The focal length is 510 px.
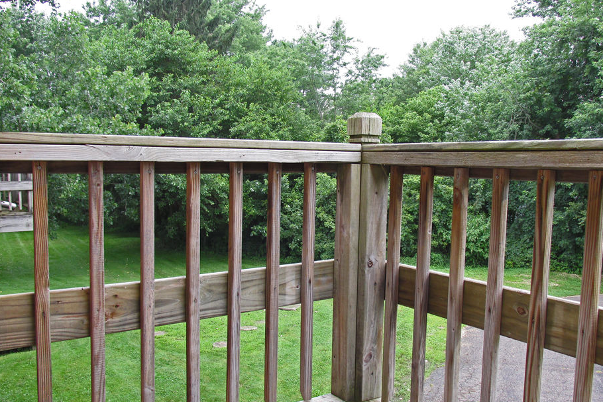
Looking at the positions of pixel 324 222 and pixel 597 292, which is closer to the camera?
pixel 597 292

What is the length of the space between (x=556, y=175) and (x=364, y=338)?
1.09m

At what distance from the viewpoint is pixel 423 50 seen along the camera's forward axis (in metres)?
25.0

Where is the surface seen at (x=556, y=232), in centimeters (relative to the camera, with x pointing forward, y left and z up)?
(1154, -590, -72)

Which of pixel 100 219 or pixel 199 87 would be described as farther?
pixel 199 87

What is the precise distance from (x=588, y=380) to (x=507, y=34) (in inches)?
912

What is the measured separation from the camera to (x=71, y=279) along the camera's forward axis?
917cm

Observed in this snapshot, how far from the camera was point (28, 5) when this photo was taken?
13.0 metres

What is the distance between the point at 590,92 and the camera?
11.2 m

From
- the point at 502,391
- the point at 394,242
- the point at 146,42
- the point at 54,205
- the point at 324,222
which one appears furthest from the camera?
the point at 146,42

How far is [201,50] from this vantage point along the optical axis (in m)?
14.7

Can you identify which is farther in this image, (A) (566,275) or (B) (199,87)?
(B) (199,87)

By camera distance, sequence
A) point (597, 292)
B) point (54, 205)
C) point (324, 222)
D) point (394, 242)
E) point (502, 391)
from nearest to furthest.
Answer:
1. point (597, 292)
2. point (394, 242)
3. point (502, 391)
4. point (54, 205)
5. point (324, 222)

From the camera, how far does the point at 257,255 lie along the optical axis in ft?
41.6

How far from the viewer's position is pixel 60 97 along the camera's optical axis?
9003 mm

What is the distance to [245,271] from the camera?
1.93 meters

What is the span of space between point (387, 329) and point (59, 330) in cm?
121

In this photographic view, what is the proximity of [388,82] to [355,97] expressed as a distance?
325 cm

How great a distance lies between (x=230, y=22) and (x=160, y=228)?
44.0ft

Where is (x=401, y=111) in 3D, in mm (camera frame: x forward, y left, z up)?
(14963, -2979, 2652)

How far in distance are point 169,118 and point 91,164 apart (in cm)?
1087

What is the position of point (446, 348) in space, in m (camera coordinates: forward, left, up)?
(1.80, -0.52, -0.53)

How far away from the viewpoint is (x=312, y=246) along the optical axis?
2.06 m
